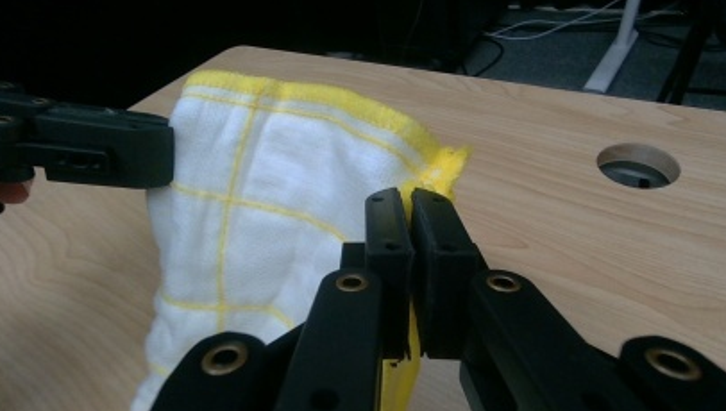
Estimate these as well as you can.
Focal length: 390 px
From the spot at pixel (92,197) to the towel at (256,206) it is 33.3 cm.
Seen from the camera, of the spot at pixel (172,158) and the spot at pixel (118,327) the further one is the spot at pixel (118,327).
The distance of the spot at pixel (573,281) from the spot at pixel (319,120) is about 17.8 cm.
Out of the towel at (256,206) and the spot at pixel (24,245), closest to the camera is the towel at (256,206).
